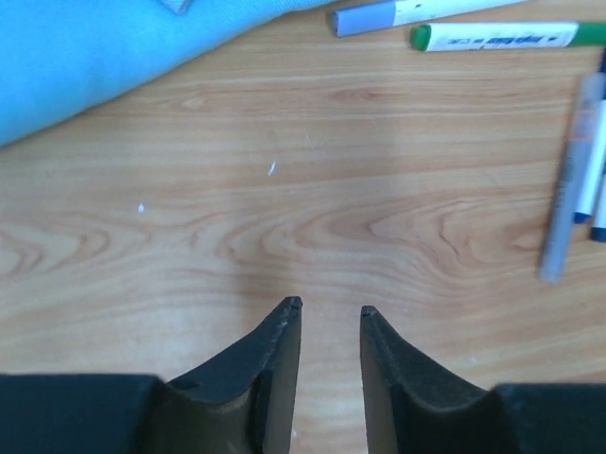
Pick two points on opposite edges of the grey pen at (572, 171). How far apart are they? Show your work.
Real span ≈ 12.1 cm
Edges: (548, 281), (595, 73)
Span in pixels = √((595 − 548)² + (281 − 73)²) = 213 px
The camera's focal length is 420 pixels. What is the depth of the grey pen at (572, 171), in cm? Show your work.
Depth = focal length × real span / span in pixels = 420 × 12.1 / 213 = 23.9 cm
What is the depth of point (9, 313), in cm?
18.4
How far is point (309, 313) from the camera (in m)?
0.212
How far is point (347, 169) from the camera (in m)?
0.212
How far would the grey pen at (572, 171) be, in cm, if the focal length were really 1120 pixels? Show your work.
Depth = focal length × real span / span in pixels = 1120 × 12.1 / 213 = 63.6 cm
